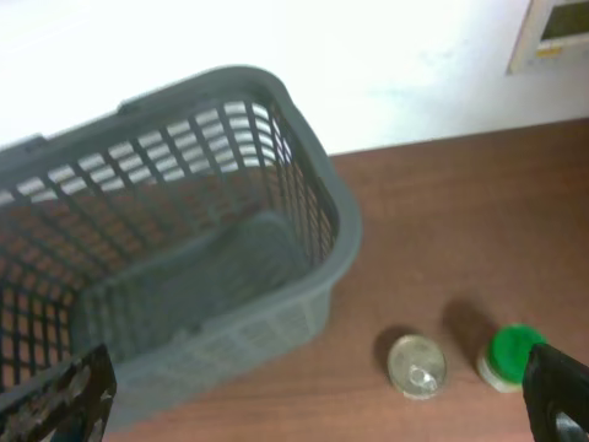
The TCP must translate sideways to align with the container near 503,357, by 8.2in to the right.
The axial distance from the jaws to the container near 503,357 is 10.9in.
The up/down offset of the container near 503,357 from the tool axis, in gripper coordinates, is 10.3in down.
